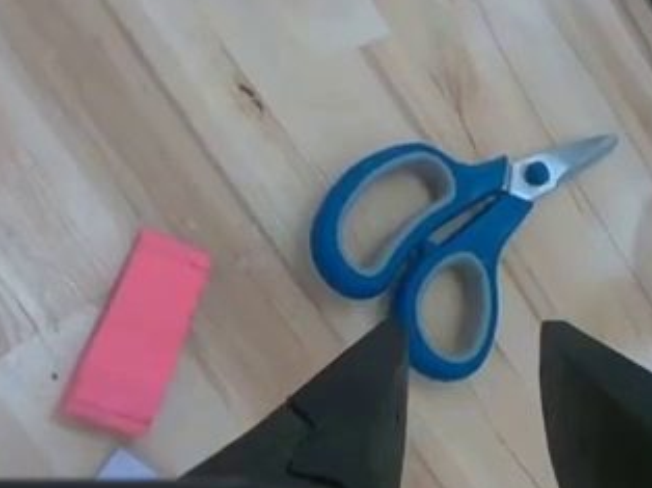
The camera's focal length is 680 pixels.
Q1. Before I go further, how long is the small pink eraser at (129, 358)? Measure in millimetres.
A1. 47 mm.

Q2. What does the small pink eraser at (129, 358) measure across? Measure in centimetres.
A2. 1.9 cm.

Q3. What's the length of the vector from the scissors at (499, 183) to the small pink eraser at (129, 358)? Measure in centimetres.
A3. 14.6 cm.

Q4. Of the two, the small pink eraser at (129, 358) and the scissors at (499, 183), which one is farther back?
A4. The scissors.

